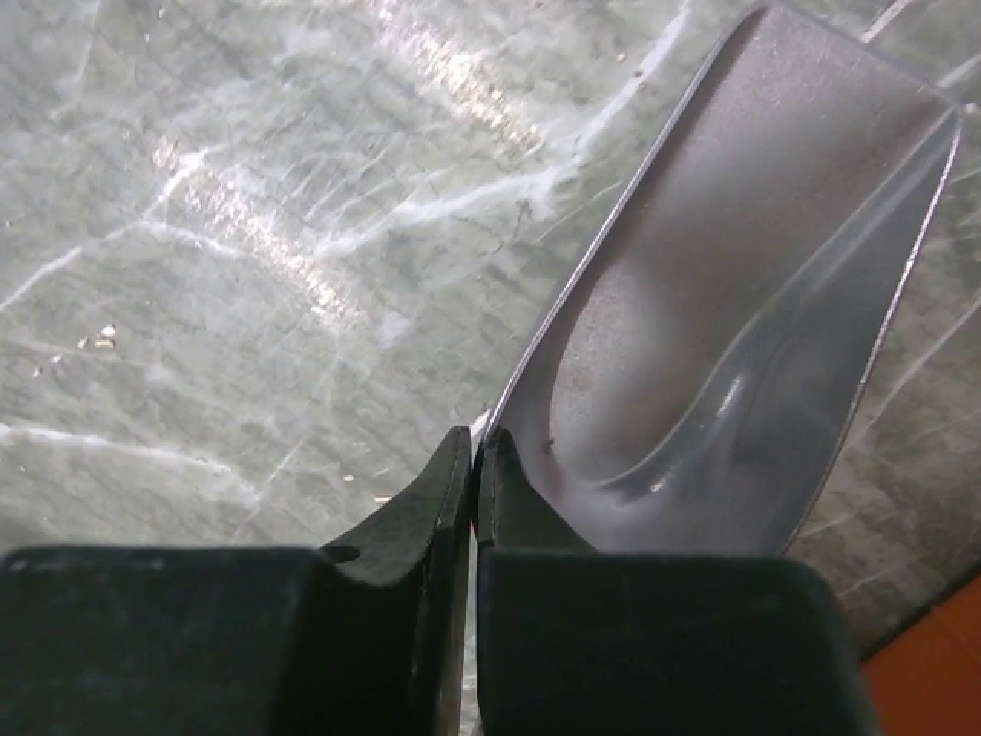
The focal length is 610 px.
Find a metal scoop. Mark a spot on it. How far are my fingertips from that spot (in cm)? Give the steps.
Where the fingertips would meet: at (480, 439), depth ≈ 14.9 cm
Metal scoop: at (676, 407), depth ≈ 16.5 cm
Ahead = object depth - fingertip depth = 16.5 - 14.9 = 1.6 cm
Right of the fingertips ≈ 5.3 cm
Down from the fingertips ≈ -0.7 cm
Distance = sqrt(ahead^2 + right^2 + down^2) = sqrt(1.6^2 + 5.3^2 + (-0.7)^2) = 5.6 cm
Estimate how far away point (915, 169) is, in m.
0.144
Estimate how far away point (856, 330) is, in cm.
15.3
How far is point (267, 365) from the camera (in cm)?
18.0
